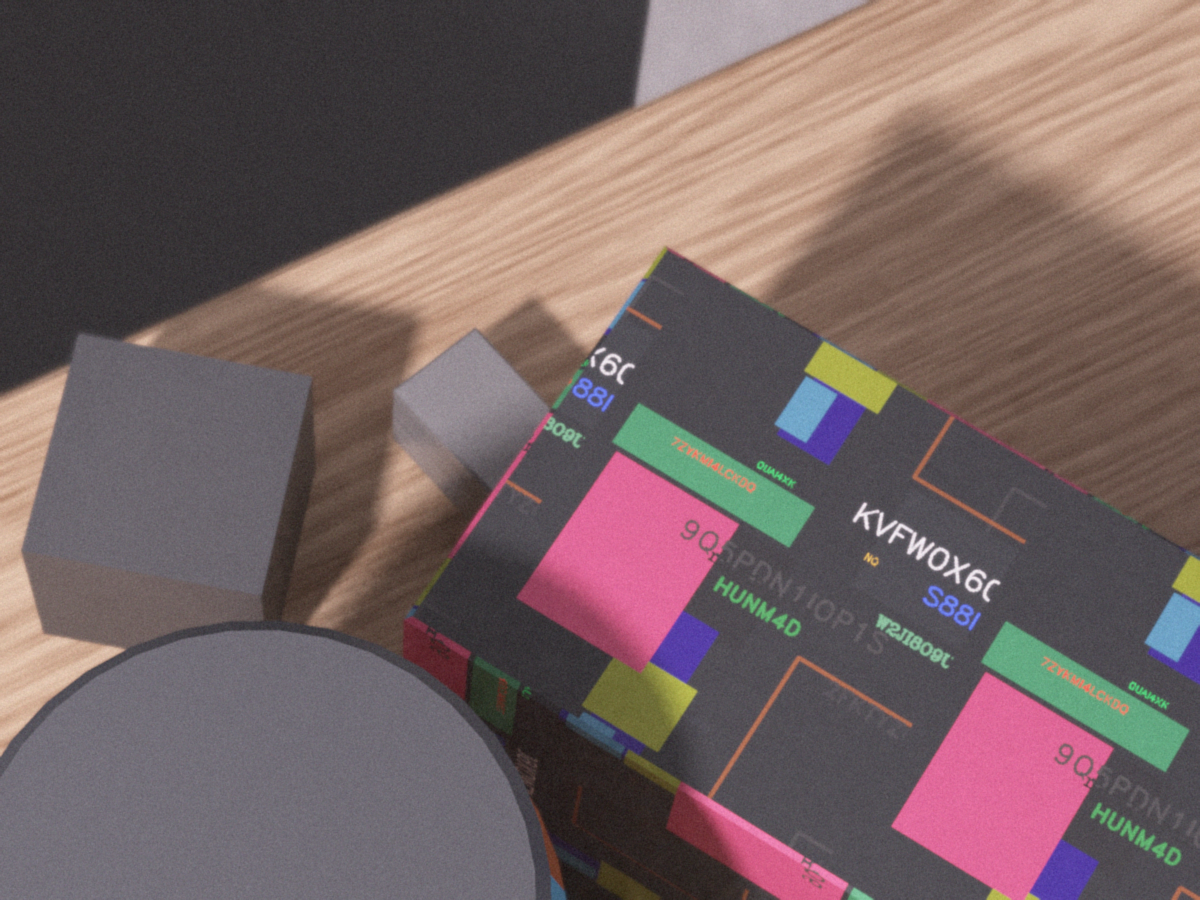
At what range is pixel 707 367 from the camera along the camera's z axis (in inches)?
18.19

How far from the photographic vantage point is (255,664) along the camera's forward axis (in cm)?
40.4

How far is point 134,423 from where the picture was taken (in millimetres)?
502

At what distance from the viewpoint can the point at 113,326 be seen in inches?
44.83

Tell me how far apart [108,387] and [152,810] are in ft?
0.402

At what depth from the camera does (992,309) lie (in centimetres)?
56.0

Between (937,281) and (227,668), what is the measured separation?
0.644 ft

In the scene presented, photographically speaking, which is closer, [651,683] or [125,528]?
[651,683]

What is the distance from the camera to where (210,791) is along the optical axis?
39.7 cm

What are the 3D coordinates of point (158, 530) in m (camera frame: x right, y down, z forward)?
(-0.066, 0.012, 0.496)

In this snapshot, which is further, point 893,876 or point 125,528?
point 125,528

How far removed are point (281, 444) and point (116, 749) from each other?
11.1cm

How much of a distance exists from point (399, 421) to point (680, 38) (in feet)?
2.735

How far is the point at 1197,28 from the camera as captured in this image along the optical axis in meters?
0.584

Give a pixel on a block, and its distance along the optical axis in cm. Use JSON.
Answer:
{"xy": [168, 494], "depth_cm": 49.8}

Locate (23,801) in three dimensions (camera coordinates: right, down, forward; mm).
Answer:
(-69, 42, 395)

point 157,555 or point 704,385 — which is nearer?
point 704,385

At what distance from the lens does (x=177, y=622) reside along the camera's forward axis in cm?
51.1
